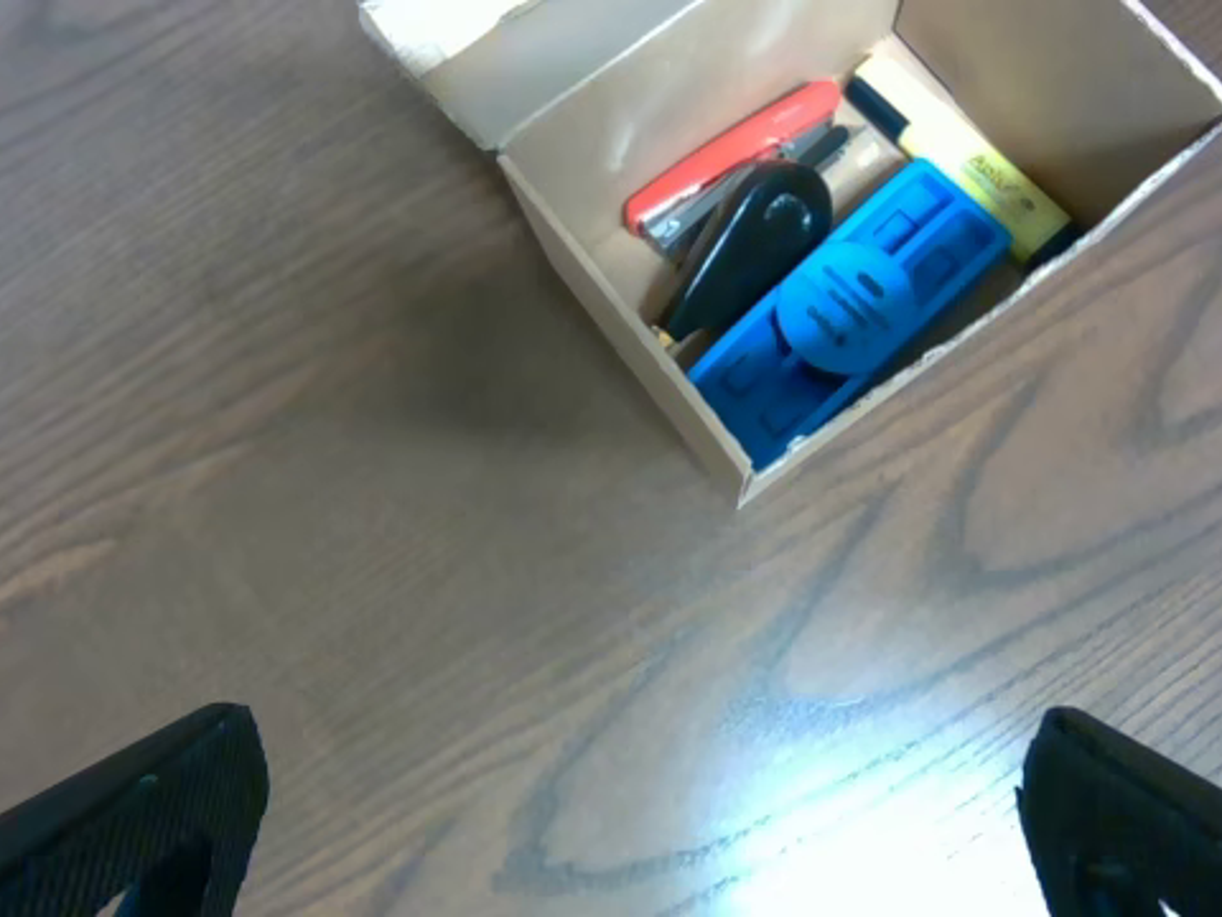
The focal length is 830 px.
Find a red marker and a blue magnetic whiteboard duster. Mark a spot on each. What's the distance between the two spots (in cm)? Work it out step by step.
Red marker: at (808, 105), depth ≈ 34.5 cm
Blue magnetic whiteboard duster: at (813, 345), depth ≈ 31.8 cm
Difference in the image plane ≈ 10.4 cm
Depth difference = 34.5 − 31.8 = 2.7 cm
Total distance = √(difference in the image plane² + depth difference²) = √(10.4² + 2.7²) = 10.7 cm
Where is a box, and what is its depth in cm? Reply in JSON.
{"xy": [586, 87], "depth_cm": 26.7}
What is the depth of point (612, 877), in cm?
32.1
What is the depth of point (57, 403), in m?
0.376
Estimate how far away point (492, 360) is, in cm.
36.0
